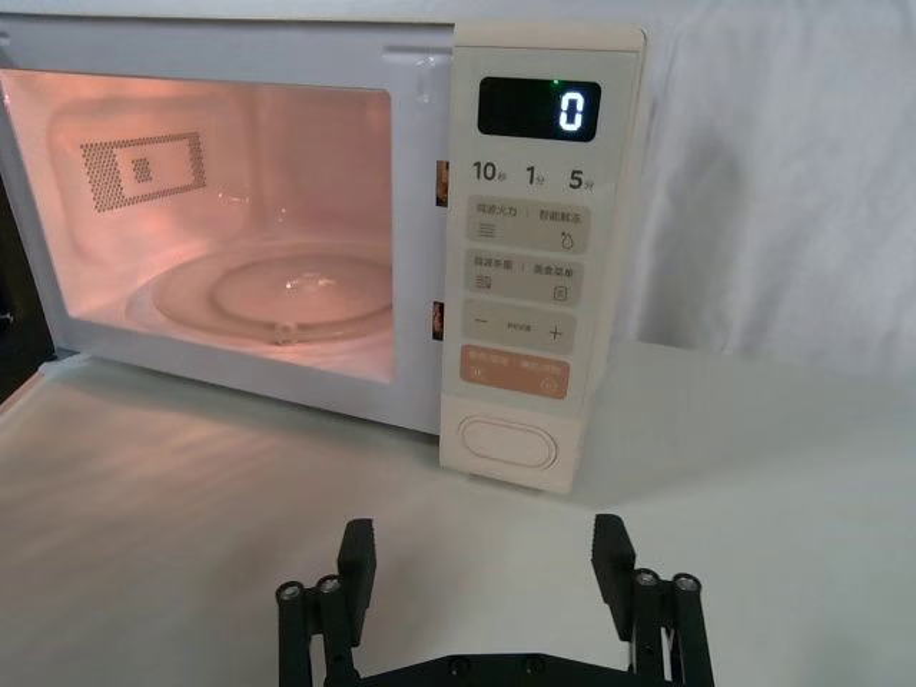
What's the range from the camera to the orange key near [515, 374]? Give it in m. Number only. 0.302
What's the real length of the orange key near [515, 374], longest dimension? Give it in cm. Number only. 5.8
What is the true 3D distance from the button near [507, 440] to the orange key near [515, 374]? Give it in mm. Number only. 44
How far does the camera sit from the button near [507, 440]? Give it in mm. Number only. 322
